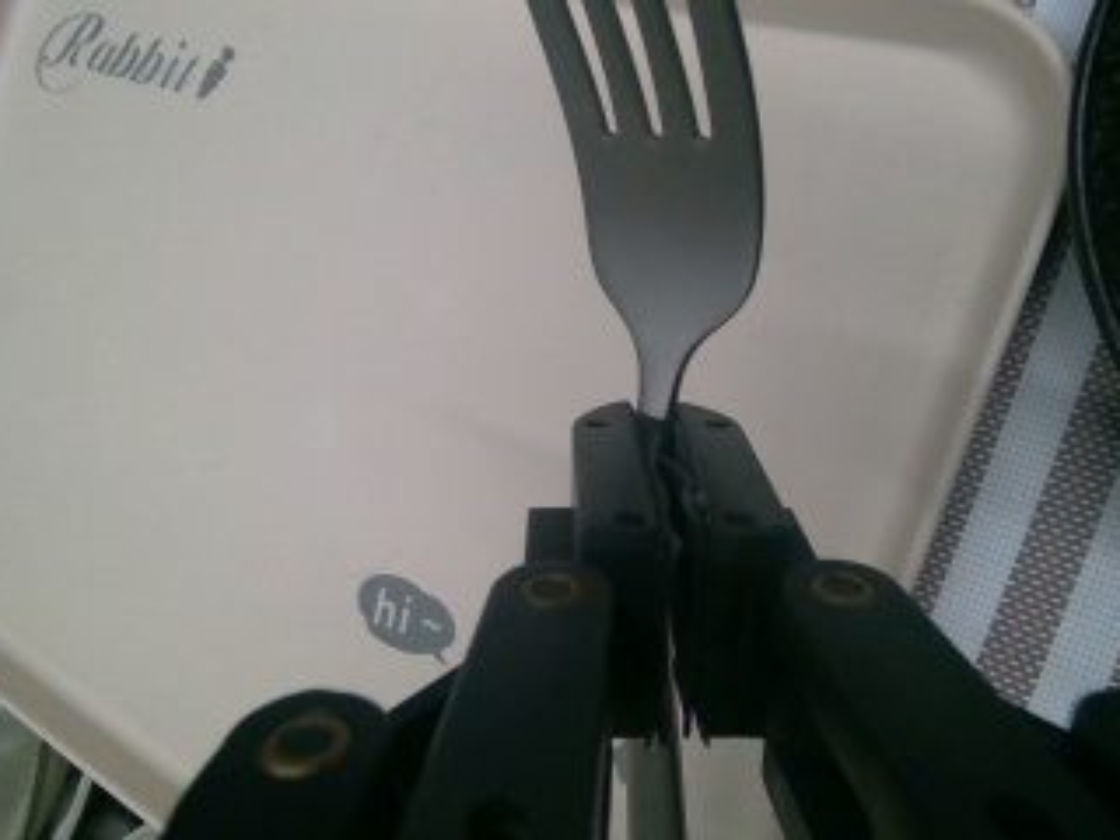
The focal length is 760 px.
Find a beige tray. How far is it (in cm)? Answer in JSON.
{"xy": [246, 341], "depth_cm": 23.7}
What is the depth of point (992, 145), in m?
0.17
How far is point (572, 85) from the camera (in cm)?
9.4
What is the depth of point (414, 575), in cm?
20.7
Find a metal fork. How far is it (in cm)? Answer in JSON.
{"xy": [670, 173], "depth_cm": 8.9}
